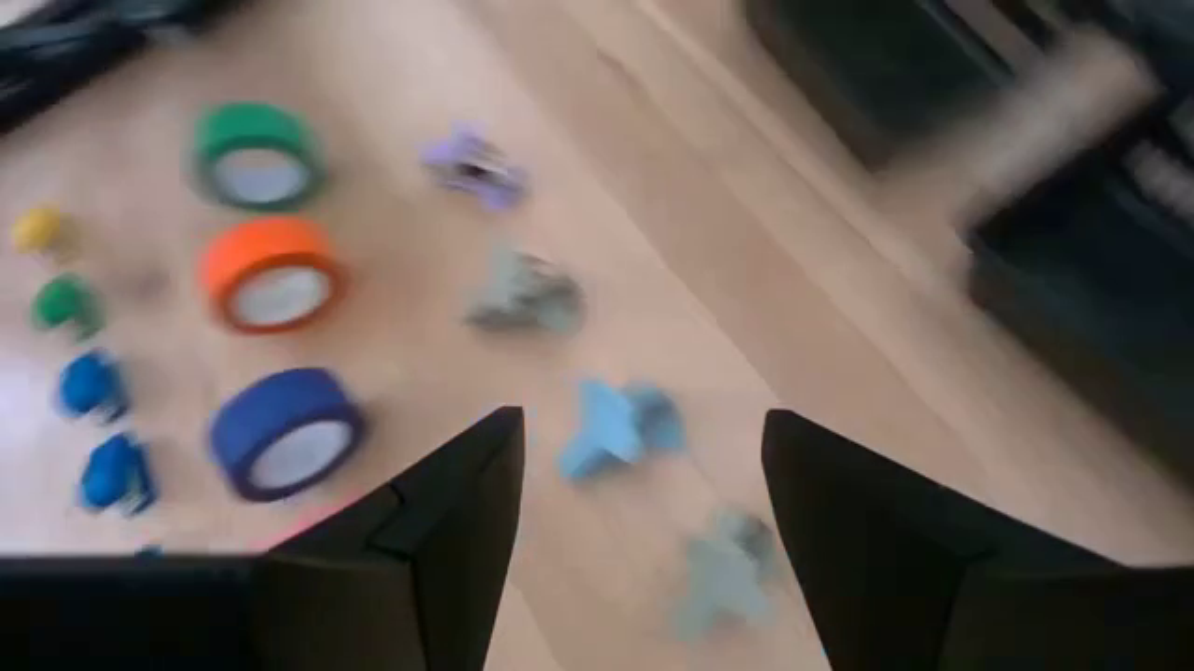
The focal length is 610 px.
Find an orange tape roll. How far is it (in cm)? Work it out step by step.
Location: (271, 271)
Opposite edges: (213, 303), (328, 246)
Size in the image = sqrt((328 - 213)^2 + (303 - 246)^2) = 128 px
True size ≈ 5.7 cm
Distance = focal length * true size / size in the image = 610 * 5.7 / 128 = 27.2 cm
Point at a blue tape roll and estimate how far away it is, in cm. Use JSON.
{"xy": [288, 429], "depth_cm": 24.4}
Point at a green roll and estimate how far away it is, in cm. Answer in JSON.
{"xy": [258, 166], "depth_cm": 33.6}
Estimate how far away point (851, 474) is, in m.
0.078
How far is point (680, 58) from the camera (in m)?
0.340
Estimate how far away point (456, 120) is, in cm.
35.5
